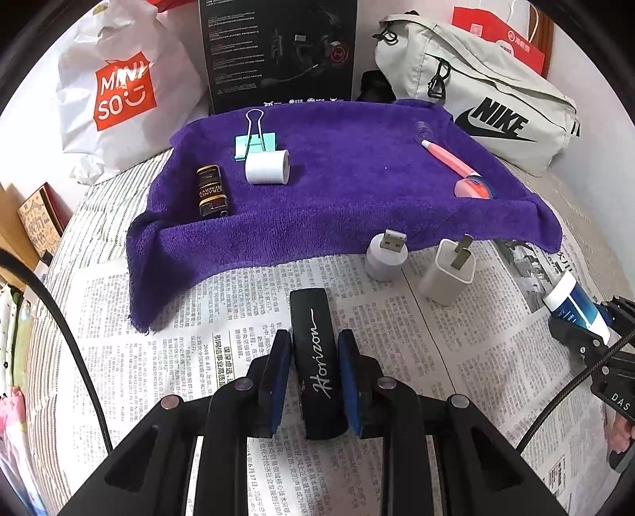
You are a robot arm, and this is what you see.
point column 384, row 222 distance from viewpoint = 13.7 centimetres
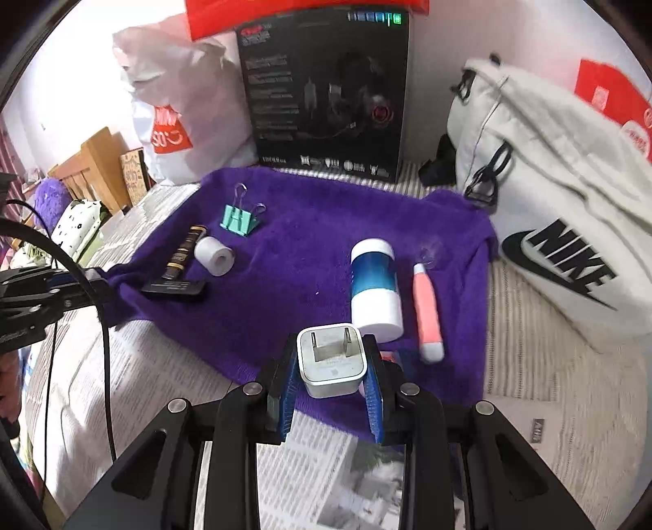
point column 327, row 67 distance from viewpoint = 20.8 centimetres
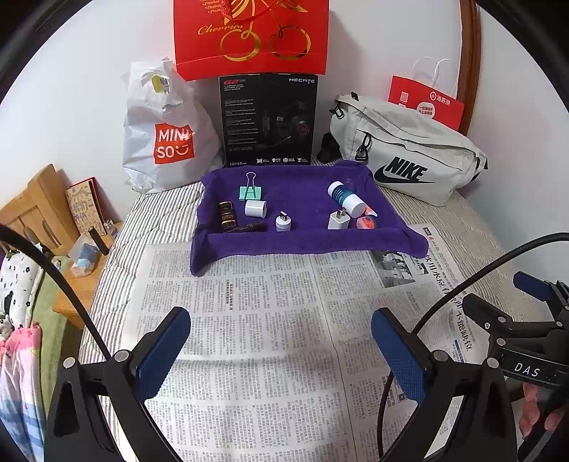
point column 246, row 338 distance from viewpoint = 23.3 centimetres
